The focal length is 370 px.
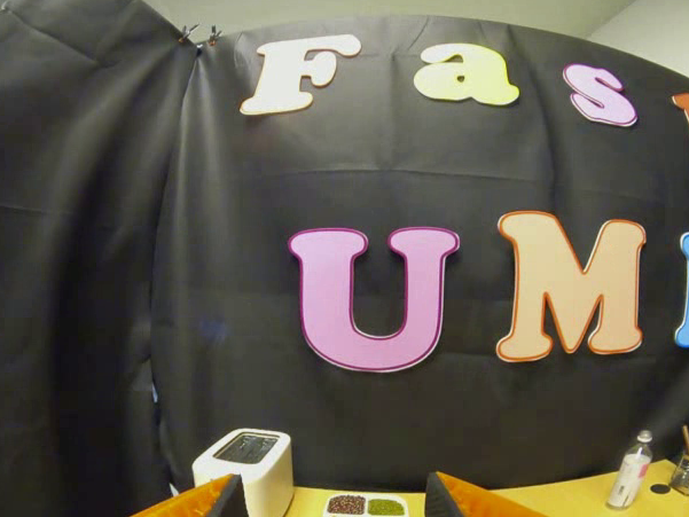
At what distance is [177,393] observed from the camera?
0.69 m

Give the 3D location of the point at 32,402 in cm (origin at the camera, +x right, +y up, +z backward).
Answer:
(-46.6, -21.7, -35.5)

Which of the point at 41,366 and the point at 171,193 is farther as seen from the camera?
the point at 171,193

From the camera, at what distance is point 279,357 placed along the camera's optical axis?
0.67m

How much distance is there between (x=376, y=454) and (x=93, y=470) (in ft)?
1.86

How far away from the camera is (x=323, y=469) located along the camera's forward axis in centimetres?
63.0

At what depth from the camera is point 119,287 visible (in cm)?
61.9

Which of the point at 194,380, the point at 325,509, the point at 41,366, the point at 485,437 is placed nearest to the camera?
the point at 41,366

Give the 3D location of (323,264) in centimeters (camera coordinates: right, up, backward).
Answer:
(-3.8, -1.2, -67.9)

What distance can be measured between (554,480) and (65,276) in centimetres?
107.9

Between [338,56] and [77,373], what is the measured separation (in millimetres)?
924

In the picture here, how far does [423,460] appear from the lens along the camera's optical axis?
610mm

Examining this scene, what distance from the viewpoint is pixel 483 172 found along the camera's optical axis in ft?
2.16

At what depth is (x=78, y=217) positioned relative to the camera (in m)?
0.50

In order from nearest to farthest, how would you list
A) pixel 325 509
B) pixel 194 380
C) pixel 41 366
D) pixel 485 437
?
pixel 41 366 < pixel 325 509 < pixel 485 437 < pixel 194 380

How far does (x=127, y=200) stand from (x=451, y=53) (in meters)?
0.80

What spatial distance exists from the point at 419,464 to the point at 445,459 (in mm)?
55

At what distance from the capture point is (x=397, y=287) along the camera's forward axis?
26.00 inches

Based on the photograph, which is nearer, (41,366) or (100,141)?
(41,366)

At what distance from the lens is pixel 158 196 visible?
0.74 meters

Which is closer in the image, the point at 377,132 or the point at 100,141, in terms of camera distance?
the point at 100,141

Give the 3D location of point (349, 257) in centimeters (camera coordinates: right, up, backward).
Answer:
(0.8, 0.3, -67.3)

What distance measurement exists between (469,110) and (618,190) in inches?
14.35
